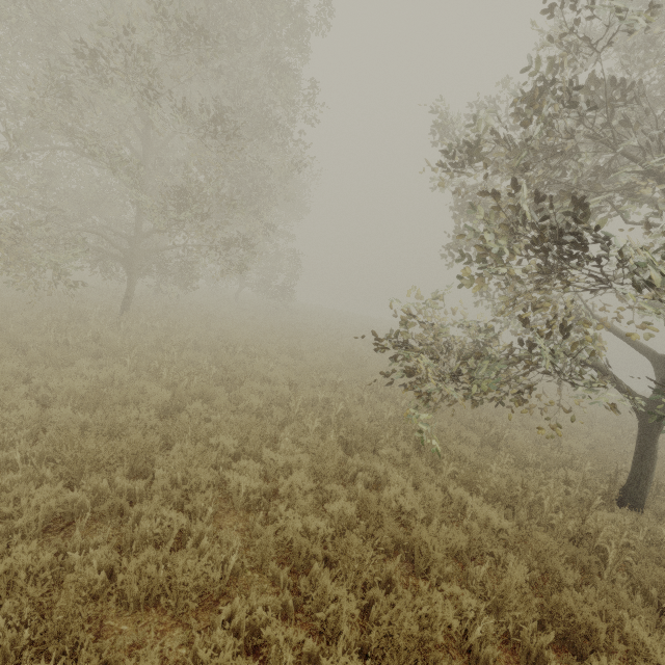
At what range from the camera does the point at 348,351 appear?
1659 cm

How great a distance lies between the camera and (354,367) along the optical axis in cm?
1443

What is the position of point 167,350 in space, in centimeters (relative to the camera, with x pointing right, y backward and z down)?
(-515, -1040, 57)

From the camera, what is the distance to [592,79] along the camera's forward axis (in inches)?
223

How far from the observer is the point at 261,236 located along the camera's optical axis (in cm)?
1700

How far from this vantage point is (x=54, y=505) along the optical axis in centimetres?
380

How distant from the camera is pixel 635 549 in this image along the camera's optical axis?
244 inches

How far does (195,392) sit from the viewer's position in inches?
301

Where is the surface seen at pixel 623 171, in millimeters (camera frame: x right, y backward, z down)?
(5205, -5938, -2867)

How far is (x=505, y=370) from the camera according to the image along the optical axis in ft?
22.5

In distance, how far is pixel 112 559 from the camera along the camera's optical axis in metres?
3.61

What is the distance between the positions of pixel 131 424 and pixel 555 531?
7783 mm

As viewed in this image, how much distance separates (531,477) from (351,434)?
13.3ft

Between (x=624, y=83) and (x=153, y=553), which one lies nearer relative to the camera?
(x=153, y=553)

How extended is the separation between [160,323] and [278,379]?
5988mm

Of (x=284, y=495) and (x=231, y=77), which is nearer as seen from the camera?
(x=284, y=495)

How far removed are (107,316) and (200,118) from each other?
764cm

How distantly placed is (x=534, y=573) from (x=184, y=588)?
4.56 meters

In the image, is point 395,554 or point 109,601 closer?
point 109,601

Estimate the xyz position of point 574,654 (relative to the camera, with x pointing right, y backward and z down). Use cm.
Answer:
(294, -405, 392)

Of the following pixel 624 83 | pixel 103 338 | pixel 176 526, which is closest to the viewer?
pixel 176 526

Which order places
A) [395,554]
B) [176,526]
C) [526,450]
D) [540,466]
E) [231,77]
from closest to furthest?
[176,526] → [395,554] → [540,466] → [526,450] → [231,77]

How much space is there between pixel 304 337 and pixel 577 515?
14.5 metres
